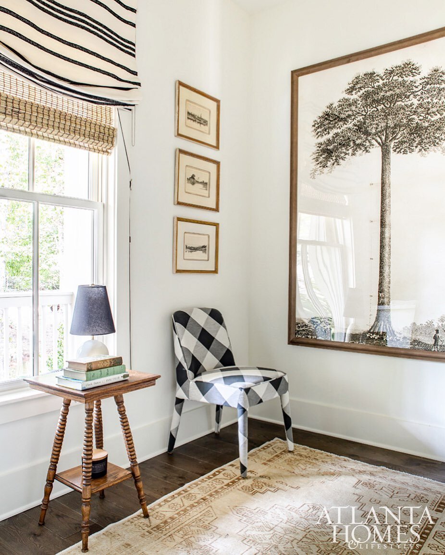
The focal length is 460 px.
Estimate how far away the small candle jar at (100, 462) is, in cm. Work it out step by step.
Edges: (100, 448), (98, 478)
Physical size ≈ 13.0 cm
Apparent size = √((100 − 98)² + (478 − 448)²) = 30 px
Depth = focal length × physical size / apparent size = 460 × 13.0 / 30 = 199.3 cm
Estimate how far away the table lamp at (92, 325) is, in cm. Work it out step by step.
Edges: (87, 284), (95, 357)
Physical size ≈ 32.0 cm
Apparent size = √((95 − 87)² + (357 − 284)²) = 73 px
Depth = focal length × physical size / apparent size = 460 × 32.0 / 73 = 201.6 cm
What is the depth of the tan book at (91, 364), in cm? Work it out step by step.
Edges: (66, 367), (122, 360)
Physical size ≈ 23.5 cm
Apparent size = √((122 − 66)² + (367 − 360)²) = 56 px
Depth = focal length × physical size / apparent size = 460 × 23.5 / 56 = 193.0 cm
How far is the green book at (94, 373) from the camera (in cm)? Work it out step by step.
Edges: (62, 375), (126, 371)
Physical size ≈ 26.4 cm
Apparent size = √((126 − 62)² + (375 − 371)²) = 64 px
Depth = focal length × physical size / apparent size = 460 × 26.4 / 64 = 189.8 cm
